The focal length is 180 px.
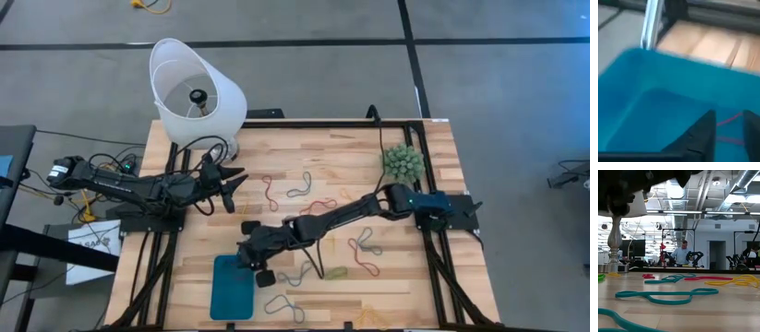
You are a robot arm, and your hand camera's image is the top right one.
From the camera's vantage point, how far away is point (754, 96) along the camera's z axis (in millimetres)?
188

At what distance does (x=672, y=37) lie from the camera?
0.341 m

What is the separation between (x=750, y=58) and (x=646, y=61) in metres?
0.164

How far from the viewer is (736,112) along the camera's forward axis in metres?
0.217

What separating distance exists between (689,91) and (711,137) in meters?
0.164

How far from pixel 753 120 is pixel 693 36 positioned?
0.272 metres

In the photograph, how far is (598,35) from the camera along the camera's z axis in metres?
1.925

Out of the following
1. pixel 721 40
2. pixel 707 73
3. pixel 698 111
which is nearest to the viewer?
pixel 707 73

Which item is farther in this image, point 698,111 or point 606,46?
point 606,46

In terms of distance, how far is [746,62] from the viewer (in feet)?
0.899

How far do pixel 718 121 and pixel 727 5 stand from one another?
26.0 cm

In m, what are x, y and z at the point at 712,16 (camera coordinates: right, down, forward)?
(0.066, -0.127, 0.345)

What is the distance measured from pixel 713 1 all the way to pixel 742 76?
26.3 centimetres

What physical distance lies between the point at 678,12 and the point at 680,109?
20.6cm

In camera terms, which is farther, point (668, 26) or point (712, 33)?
point (668, 26)

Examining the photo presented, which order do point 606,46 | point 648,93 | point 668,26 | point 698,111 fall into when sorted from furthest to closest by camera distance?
point 606,46
point 668,26
point 648,93
point 698,111

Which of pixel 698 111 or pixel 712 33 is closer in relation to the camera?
pixel 698 111

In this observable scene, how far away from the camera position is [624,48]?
1.736m

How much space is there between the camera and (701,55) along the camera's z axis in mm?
300

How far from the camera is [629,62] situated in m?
0.223

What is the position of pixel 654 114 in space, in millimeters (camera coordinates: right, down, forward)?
(-30, 44, 238)

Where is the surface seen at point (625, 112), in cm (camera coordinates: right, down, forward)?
(-6.5, 4.0, 23.6)

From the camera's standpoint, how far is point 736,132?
0.201 metres
